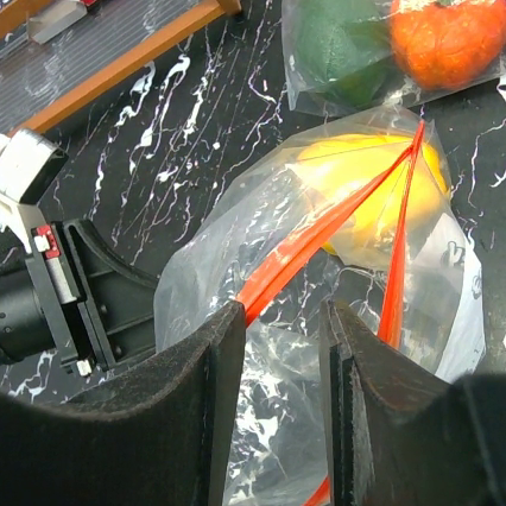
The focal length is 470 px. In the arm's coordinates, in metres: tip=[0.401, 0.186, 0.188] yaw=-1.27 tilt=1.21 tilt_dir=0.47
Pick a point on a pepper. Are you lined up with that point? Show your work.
Pepper: pixel (453, 19)
Where the gripper would land if lowered straight down: (397, 352)
Offset right in the image ≈ 0.060 m
Offset up in the image ≈ 0.192 m
Image right, in the arm's axes = (cos(yaw), sin(yaw)) = (cos(-1.27), sin(-1.27)) = (0.296, -0.955)
Image up, in the arm's axes = (-sin(yaw), cos(yaw)) = (0.955, 0.296)
Move = offset right × image right + offset up × image up = 0.060 × (0.296, -0.955) + 0.192 × (0.955, 0.296) = (0.201, 0.000) m
Goal = tip + move = (0.401, 0.186) + (0.201, 0.000) = (0.602, 0.186) m
Distance to move = √(0.201² + 0.000²) = 0.201 m
Lined up (within 0.02 m)? 0.201 ≥ 0.02, so no
